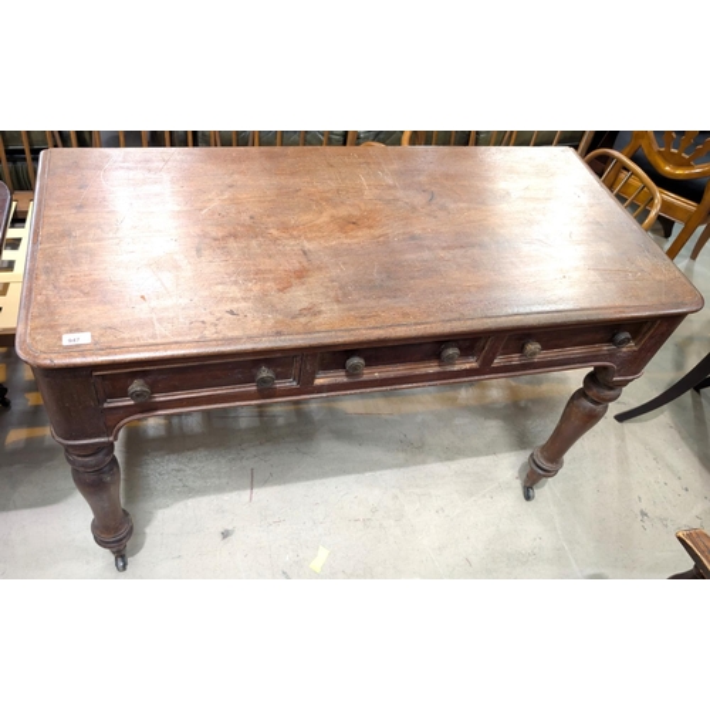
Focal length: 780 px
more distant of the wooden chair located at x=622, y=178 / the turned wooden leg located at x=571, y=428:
the wooden chair
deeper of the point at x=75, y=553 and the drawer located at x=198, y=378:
the point at x=75, y=553
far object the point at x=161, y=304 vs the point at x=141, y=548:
the point at x=141, y=548
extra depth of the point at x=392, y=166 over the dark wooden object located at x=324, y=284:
1.0 feet
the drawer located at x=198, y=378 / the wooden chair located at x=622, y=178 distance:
5.3 feet
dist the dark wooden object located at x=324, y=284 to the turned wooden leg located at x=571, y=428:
2.3 feet
